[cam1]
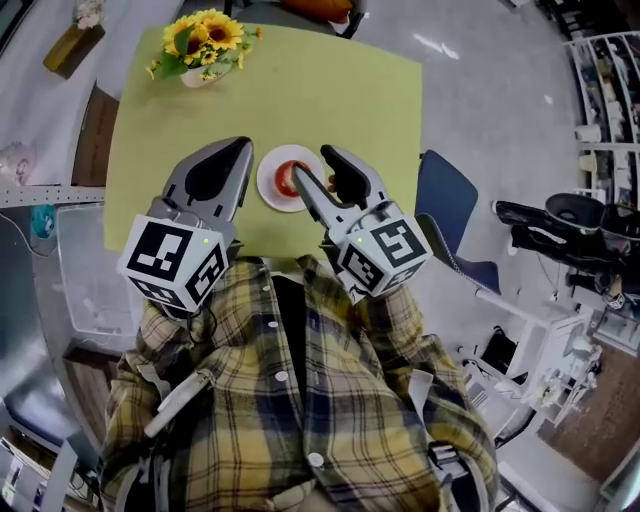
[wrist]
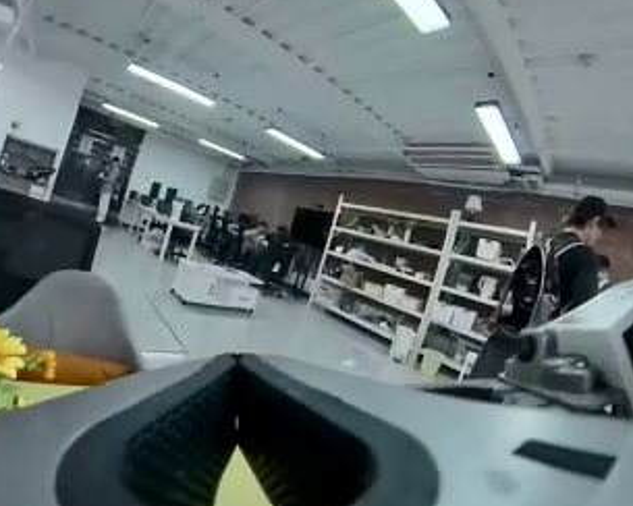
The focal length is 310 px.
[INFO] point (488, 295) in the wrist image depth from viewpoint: 3.86m
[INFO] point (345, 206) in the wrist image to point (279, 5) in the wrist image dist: 3.41m
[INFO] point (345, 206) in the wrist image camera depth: 5.19m
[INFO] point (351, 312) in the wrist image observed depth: 4.91m
